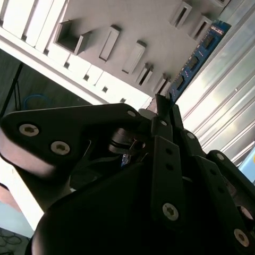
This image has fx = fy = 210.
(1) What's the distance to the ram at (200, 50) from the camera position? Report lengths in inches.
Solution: The camera is 6.0 in from the ram at (200, 50).
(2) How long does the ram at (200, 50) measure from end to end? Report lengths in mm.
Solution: Probably 62 mm.
